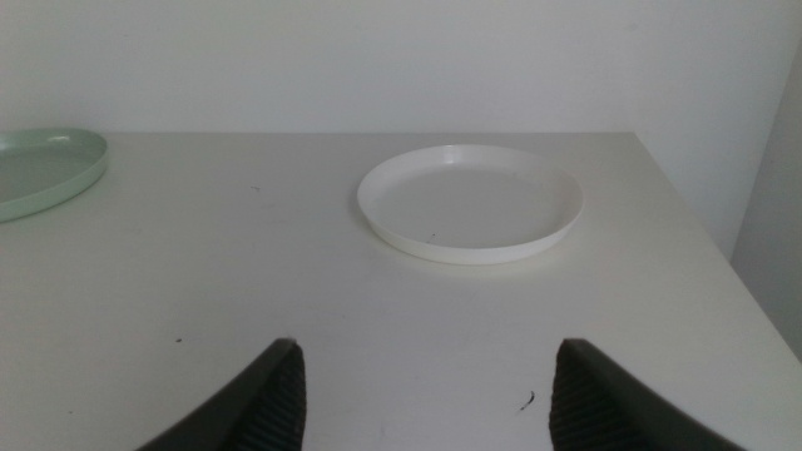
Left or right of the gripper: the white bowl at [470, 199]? Right.
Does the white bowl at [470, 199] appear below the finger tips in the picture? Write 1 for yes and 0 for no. 0.
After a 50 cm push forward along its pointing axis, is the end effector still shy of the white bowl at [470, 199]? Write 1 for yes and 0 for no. 0
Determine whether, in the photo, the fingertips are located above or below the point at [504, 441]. Above.
